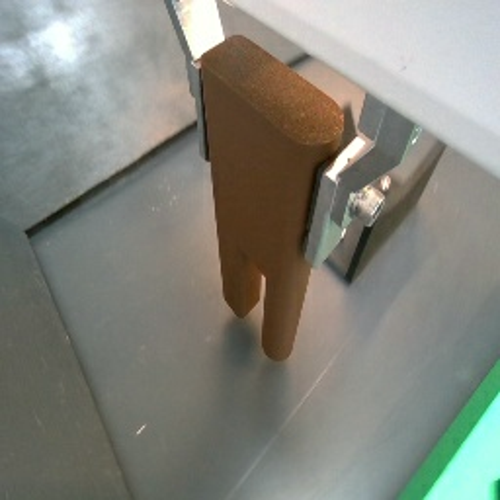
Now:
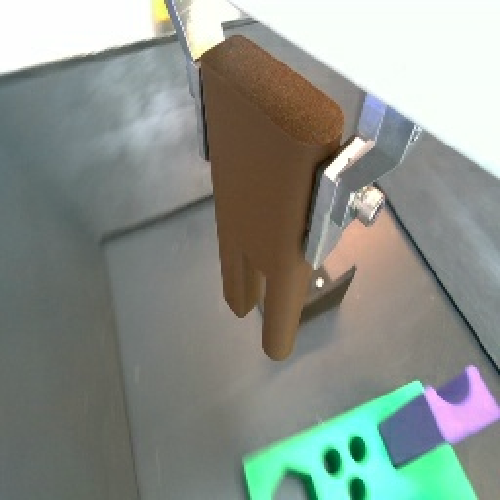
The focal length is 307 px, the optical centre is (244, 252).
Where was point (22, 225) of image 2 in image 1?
out of view
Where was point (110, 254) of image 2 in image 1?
[49, 251]
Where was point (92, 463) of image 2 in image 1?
out of view
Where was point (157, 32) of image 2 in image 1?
out of view
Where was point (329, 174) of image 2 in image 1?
moved
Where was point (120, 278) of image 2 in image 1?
[74, 280]
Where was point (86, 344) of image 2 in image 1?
[27, 413]
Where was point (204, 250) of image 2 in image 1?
[203, 198]
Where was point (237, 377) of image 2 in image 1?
[315, 362]
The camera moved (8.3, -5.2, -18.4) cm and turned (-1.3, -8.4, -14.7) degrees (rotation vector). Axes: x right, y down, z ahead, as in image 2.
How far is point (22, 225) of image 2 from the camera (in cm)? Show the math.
In image 1: out of view, so can't triangulate
Estimated depth ≈ 39.5 cm
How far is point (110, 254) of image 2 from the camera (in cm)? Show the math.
In image 1: (49, 251)
Lens distortion: small
Without the rotation = (49, 251) rotated by (1.3, 8.4, 14.7) degrees = (113, 204)
Parallax in y = 204 - 254 = -50 px
Pixels from centre = 204 - 252 = -48 px
Depth = (focal length × move down - pixels from centre × move ahead) / parallax = (307 × (-5.2) - (-48) × (-18.4)) / (-50) = (-1596.4 - 883.2) / (-50) = -2479.6 / (-50) = 49.6 cm
